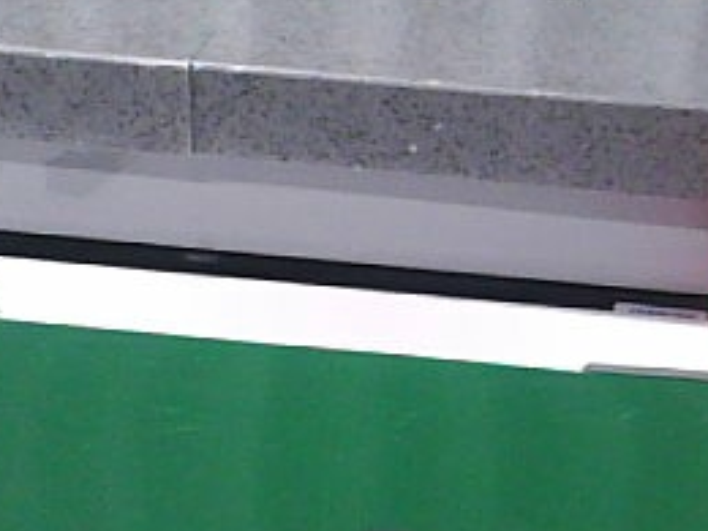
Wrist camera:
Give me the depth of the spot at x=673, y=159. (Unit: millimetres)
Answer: About 513 mm.
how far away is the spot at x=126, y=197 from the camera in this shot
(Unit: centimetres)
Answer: About 56.7 cm.
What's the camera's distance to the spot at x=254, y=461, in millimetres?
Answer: About 331 mm.
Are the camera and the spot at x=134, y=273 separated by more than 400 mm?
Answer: Yes.
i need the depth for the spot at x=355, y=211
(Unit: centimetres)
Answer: About 55.7 cm.
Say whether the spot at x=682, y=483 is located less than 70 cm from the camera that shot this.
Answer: Yes.
